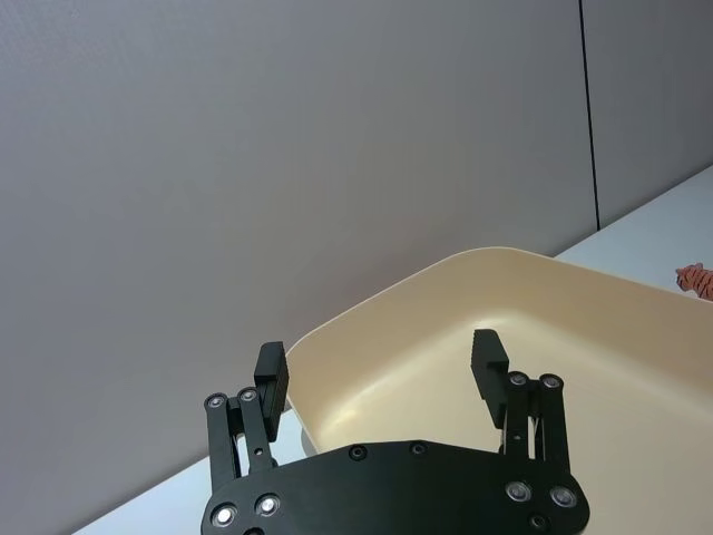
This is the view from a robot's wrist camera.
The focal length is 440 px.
What's farther from the viewpoint: the point at <55, 115> or the point at <49, 497>?
The point at <49, 497>

How far does the camera sit from the point at <57, 351>? Round it.
0.31m

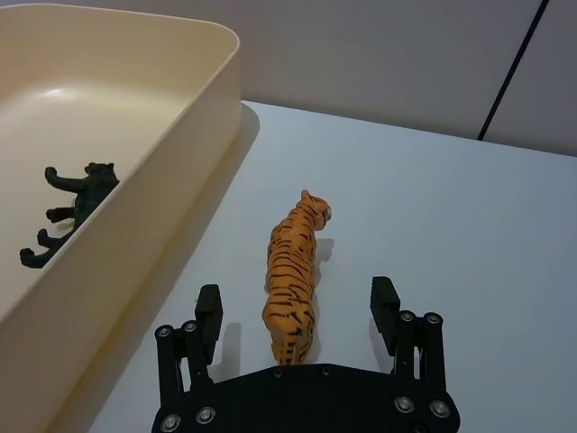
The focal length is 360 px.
What's farther from the viewpoint: the tiger at <291, 275> or the point at <403, 397>?
The tiger at <291, 275>

How far does the camera sit from the point at <170, 416>? Round it.
0.10m

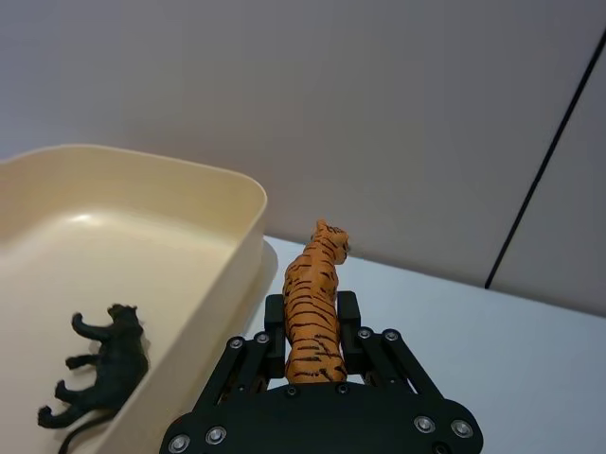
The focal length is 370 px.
What's farther from the viewpoint: the point at <452, 428> or the orange striped tiger toy at <312, 308>?
The orange striped tiger toy at <312, 308>

How far does the camera sit from the point at <118, 294>? Round it.
0.32m

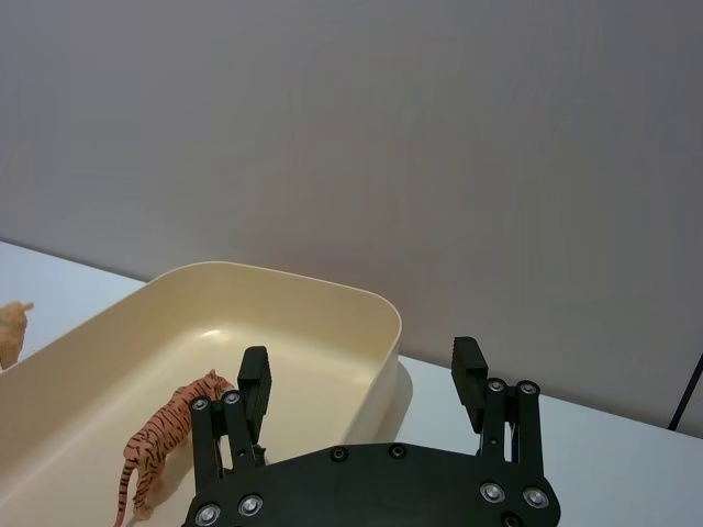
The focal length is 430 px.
What's farther from the viewpoint: the orange striped tiger at <166, 444> or the point at <566, 361>?
The point at <566, 361>

How far does the camera sit from the point at <634, 392>? Round it.
0.34m

